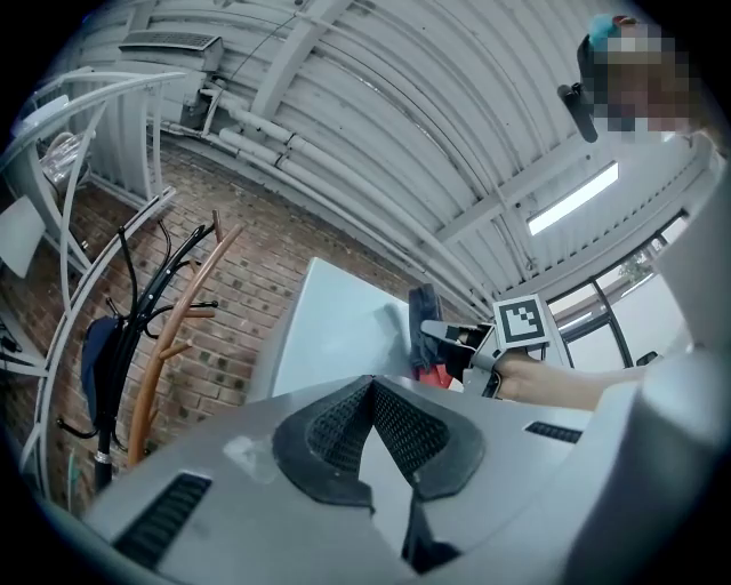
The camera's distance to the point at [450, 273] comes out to 1757 mm.
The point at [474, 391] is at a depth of 200 mm.
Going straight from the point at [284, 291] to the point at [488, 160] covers 1829 mm.
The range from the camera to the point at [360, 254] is 1387 mm.
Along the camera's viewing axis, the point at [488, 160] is 1078 mm out.
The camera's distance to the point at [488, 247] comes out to 1841 mm.
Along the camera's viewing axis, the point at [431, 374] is 301 mm out.
